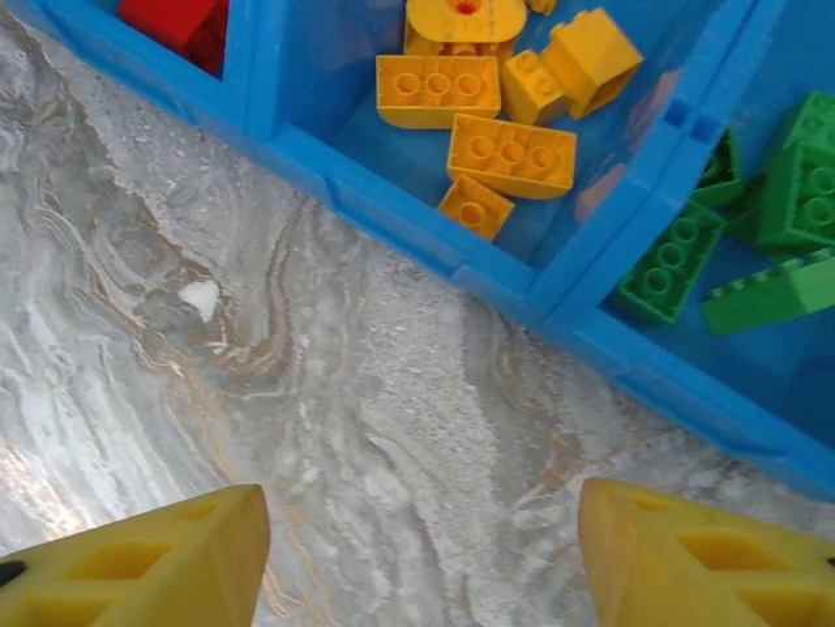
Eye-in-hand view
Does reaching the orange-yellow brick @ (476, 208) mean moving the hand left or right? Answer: Right.
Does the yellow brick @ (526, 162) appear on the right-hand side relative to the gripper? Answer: yes
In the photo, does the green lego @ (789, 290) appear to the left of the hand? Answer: no
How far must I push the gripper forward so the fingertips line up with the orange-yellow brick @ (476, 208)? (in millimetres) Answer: The orange-yellow brick @ (476, 208): 182 mm.
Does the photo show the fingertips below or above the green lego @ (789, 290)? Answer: In the photo, the fingertips are below the green lego @ (789, 290).
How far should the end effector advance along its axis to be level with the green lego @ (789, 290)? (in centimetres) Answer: Still 12.8 cm.
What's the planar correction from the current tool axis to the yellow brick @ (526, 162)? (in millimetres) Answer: It's 55 mm right and 31 mm up.
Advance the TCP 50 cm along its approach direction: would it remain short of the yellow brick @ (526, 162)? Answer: no
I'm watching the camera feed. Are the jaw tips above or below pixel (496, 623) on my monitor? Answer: The jaw tips appear above pixel (496, 623) in the photo.
